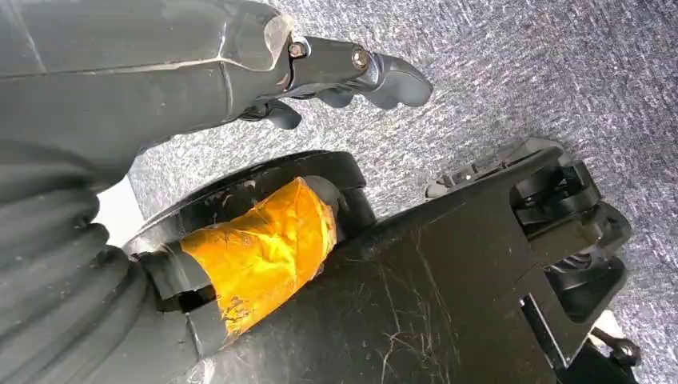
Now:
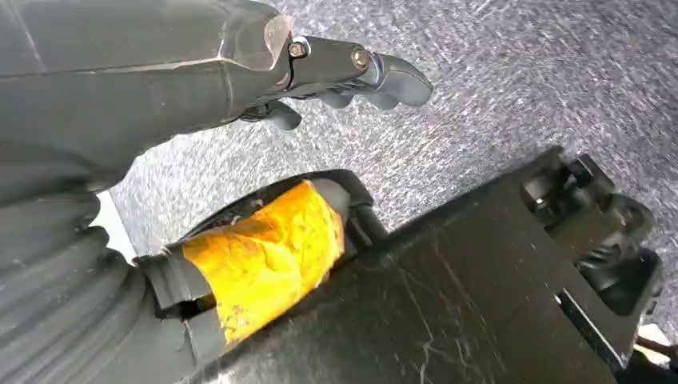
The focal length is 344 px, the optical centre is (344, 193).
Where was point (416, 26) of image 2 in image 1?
out of view
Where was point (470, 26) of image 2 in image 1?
out of view
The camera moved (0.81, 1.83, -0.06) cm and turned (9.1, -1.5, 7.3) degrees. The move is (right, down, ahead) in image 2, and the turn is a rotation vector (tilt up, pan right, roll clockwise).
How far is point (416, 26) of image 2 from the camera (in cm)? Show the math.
Same point in image 1: out of view, so can't triangulate
Depth ≈ 62.0 cm
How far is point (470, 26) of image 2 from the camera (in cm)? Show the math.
Same point in image 1: out of view, so can't triangulate
Depth ≈ 56.8 cm
